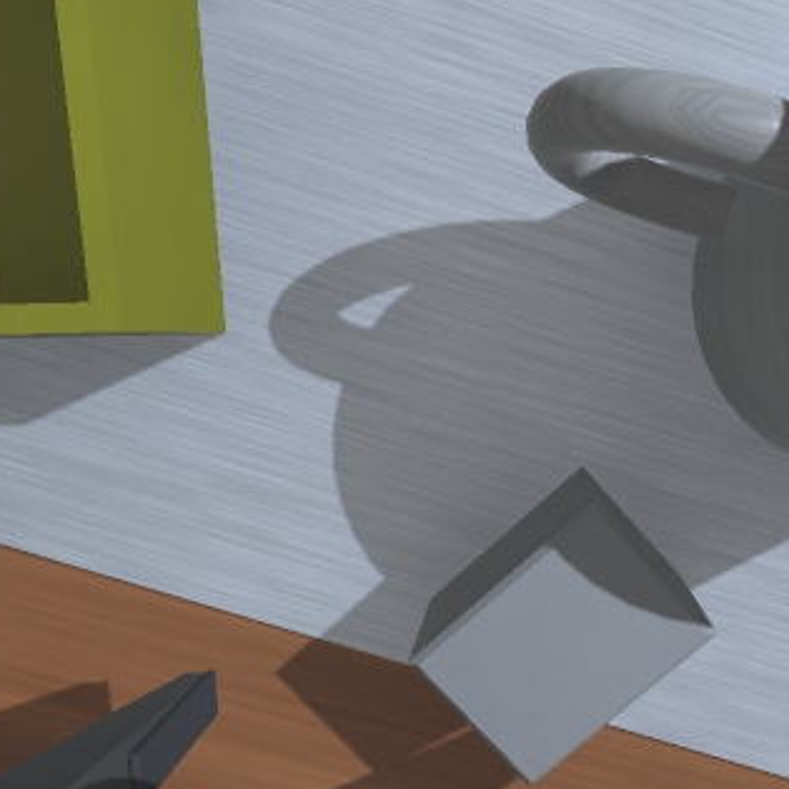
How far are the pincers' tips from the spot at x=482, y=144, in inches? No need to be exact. 4 inches
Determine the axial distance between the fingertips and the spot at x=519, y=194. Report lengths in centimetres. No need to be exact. 4 centimetres
